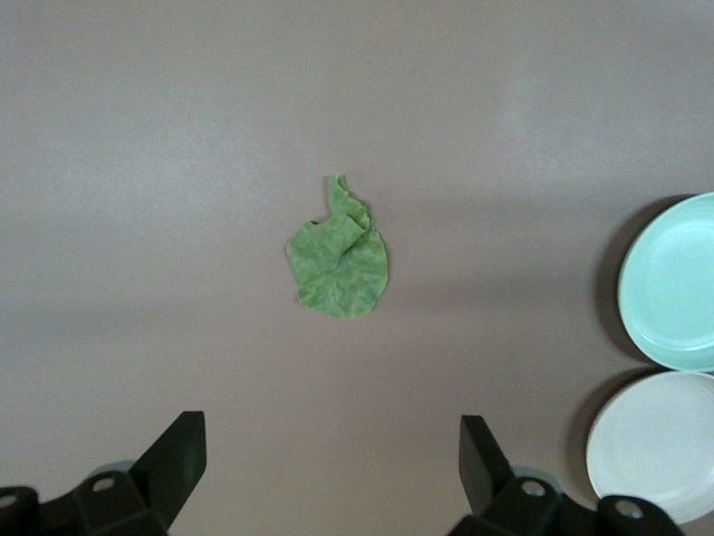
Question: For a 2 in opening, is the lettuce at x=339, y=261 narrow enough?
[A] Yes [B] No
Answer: [B] No

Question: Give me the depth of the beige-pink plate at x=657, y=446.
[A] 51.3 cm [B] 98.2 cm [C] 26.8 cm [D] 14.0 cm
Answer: [A] 51.3 cm

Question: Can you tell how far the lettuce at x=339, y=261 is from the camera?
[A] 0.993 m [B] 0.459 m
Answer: [B] 0.459 m

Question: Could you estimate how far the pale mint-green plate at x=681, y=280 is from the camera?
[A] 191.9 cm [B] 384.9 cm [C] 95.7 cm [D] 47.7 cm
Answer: [D] 47.7 cm

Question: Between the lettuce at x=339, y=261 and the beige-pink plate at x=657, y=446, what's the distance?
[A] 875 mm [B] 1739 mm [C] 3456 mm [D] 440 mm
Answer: [D] 440 mm

